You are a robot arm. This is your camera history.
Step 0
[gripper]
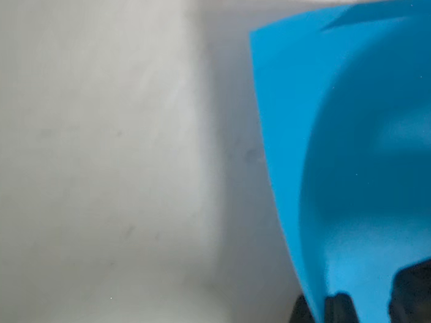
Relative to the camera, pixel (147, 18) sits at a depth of 66mm.
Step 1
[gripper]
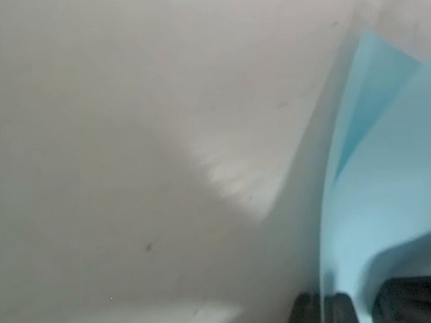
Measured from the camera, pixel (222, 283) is 93mm away.
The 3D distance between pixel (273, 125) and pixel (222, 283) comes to 33mm.
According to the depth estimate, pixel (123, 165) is 74mm from the camera.
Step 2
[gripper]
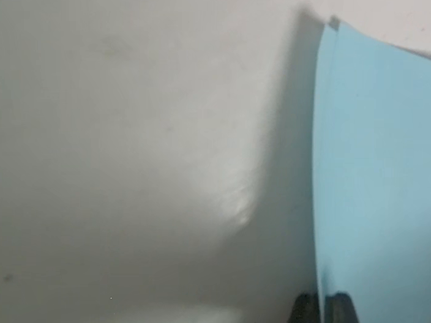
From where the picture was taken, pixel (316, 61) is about 84mm away.
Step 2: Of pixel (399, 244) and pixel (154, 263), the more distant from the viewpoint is pixel (399, 244).
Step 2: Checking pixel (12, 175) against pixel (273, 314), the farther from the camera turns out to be pixel (273, 314).
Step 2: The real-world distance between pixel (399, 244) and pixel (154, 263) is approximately 65mm.
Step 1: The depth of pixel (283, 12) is 70mm.
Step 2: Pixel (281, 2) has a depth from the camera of 78mm.
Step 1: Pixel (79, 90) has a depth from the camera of 66mm.
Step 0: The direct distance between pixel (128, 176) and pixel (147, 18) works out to 25mm.
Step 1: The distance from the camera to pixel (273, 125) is 80mm.
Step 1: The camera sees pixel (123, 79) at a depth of 68mm.
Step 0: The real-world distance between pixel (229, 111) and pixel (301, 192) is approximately 25mm.
